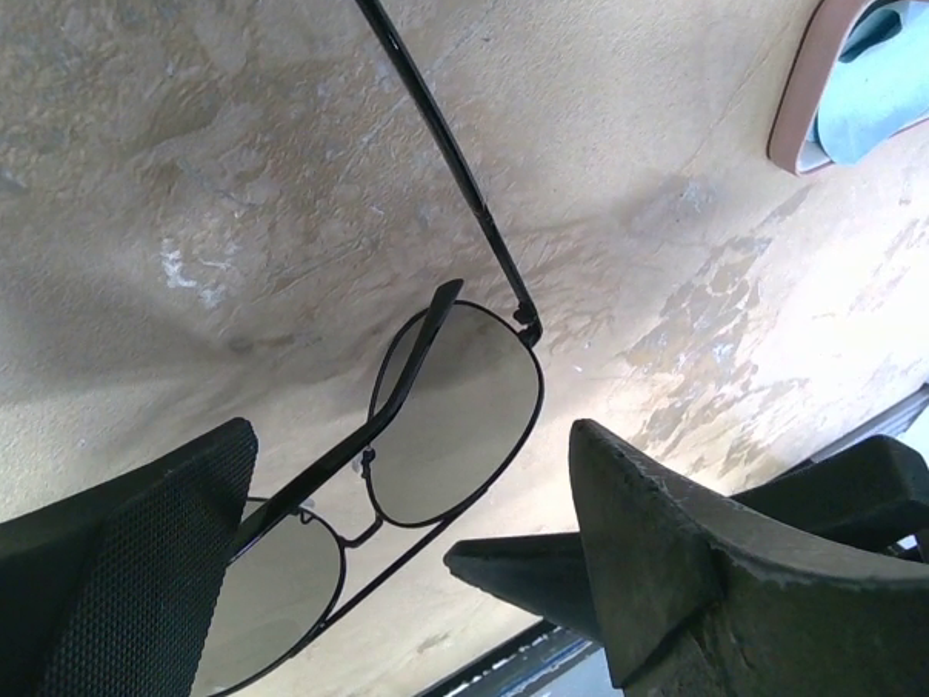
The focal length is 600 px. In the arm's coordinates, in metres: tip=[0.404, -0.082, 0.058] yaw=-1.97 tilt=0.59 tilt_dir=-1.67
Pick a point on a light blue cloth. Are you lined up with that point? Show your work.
Light blue cloth: pixel (875, 93)
Where the gripper would land: (340, 345)
Error right in the picture ≈ 0.234 m
Error up in the picture ≈ 0.041 m
Picture right, in the arm's axes = (cos(yaw), sin(yaw)) = (cos(-1.97), sin(-1.97)) = (-0.389, -0.921)
Picture up, in the arm's axes = (-sin(yaw), cos(yaw)) = (0.921, -0.389)
Move = error right × picture right + error up × picture up = 0.234 × (-0.389, -0.921) + 0.041 × (0.921, -0.389) = (-0.053, -0.231) m
New position = tip + move = (0.404, -0.082) + (-0.053, -0.231) = (0.351, -0.313) m
Length of the move = √((-0.053)² + (-0.231)²) = 0.237 m
Lined up (within 0.02 m)? 0.237 ≥ 0.02, so no
